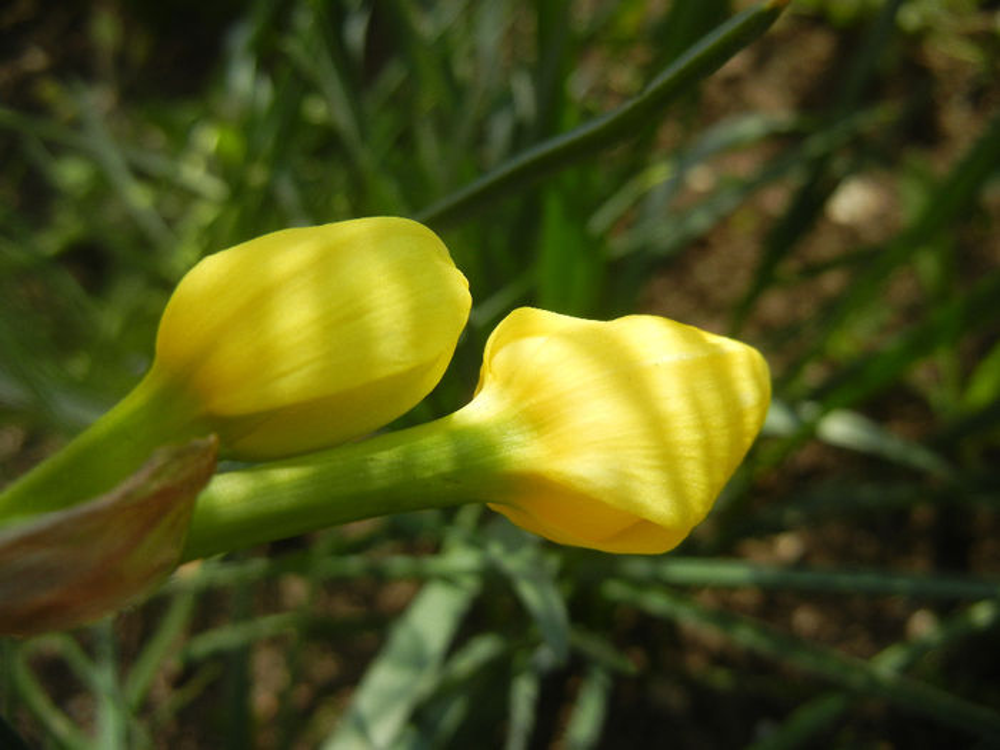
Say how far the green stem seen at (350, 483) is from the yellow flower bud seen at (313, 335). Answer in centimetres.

1.2 centimetres

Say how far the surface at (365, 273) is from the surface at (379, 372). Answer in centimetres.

0.7 centimetres

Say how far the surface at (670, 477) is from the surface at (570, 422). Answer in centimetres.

0.9 centimetres

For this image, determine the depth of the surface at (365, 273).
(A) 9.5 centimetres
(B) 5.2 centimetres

A

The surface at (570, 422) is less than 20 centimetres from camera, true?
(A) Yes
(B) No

A

